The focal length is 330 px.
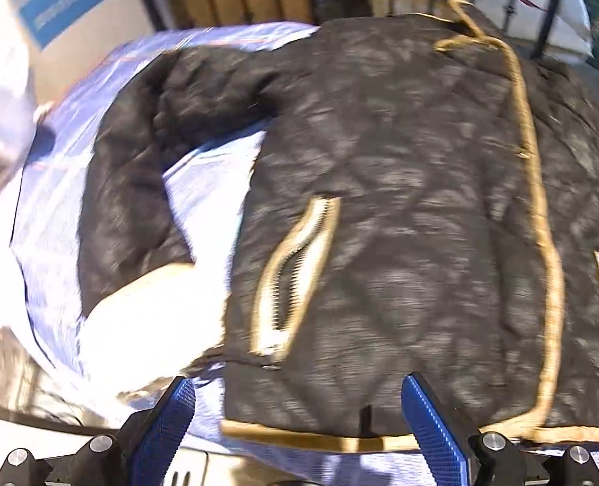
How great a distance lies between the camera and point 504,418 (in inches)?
5.70

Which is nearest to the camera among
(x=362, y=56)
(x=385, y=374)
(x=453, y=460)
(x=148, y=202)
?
(x=453, y=460)

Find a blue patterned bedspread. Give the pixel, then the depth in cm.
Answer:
[50, 187], 39.3 cm

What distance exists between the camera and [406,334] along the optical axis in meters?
0.184

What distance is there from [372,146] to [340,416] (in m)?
0.223

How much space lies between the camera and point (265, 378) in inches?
6.96

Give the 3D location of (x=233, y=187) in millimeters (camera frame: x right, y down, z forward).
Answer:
(-70, -60, 341)

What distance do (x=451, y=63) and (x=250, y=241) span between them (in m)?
0.370

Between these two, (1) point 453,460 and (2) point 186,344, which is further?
(2) point 186,344

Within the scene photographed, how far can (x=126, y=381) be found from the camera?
0.185m

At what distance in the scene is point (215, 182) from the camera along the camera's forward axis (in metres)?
0.349

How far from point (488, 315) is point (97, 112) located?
2.116 feet

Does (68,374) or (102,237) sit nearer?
(102,237)

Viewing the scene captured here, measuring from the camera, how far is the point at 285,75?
329 mm

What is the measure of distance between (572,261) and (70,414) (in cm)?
119.3

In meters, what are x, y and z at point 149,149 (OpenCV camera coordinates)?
(-0.136, -0.090, 0.269)

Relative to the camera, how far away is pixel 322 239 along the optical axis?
238 millimetres

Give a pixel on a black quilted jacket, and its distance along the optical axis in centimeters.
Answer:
[405, 208], 24.4 centimeters

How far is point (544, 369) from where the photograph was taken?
0.504 feet
